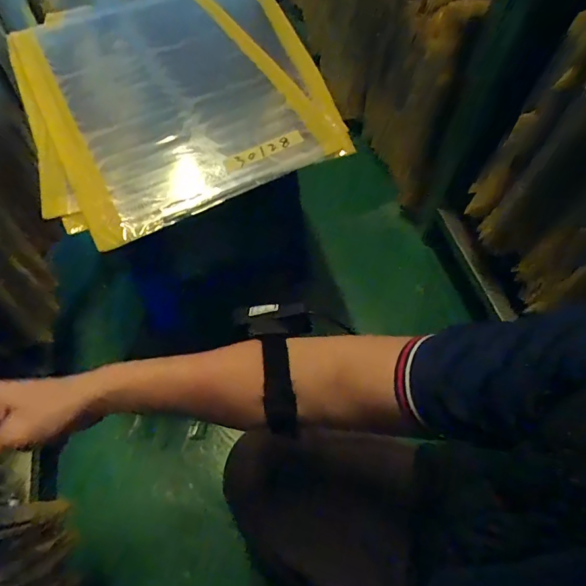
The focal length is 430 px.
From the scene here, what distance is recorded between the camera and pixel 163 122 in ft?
1.706

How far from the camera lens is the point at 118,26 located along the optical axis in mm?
640

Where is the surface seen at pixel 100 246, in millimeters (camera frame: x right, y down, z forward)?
(-206, -50, 452)

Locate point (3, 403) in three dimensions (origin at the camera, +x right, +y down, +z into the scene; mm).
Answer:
(-217, 82, 320)

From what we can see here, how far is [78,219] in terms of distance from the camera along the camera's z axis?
1.520 ft

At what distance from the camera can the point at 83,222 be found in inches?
18.17

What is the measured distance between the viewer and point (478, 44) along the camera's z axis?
45.3 cm

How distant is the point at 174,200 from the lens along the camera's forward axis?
48.6 cm

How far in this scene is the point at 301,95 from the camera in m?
0.562

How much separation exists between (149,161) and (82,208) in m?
0.095

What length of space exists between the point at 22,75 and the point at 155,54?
188mm

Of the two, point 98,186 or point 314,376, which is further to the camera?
point 98,186

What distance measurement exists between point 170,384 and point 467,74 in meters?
0.473

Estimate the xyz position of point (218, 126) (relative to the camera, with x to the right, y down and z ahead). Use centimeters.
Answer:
(-9.3, -20.7, 52.2)

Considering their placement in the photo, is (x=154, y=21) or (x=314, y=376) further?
(x=154, y=21)

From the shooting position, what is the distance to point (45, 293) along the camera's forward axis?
1.942 feet

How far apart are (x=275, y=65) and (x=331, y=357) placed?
43.7 cm

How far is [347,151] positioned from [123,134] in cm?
27.8

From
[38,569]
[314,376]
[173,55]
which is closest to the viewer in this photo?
[314,376]

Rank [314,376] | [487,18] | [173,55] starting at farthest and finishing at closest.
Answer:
[173,55] > [487,18] > [314,376]

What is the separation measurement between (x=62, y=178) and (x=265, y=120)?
9.91 inches

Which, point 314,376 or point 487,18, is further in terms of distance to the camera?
point 487,18

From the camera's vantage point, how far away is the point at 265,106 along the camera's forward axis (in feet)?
1.761
